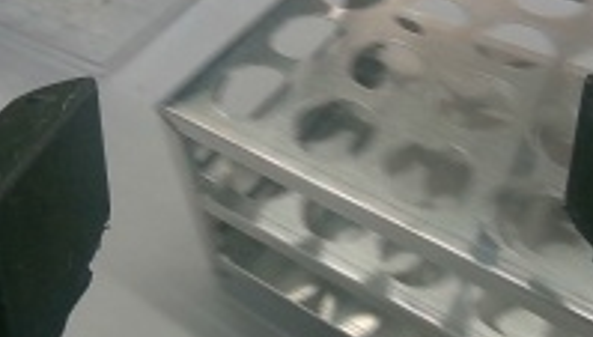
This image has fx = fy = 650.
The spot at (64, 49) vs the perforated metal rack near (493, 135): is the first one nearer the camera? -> no
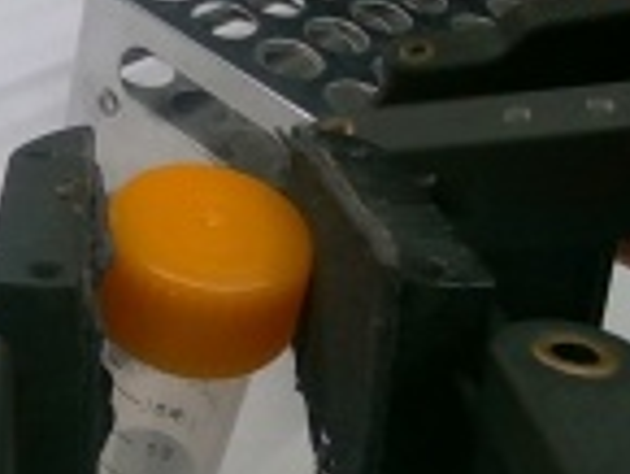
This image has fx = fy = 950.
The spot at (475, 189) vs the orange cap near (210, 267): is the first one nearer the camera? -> no
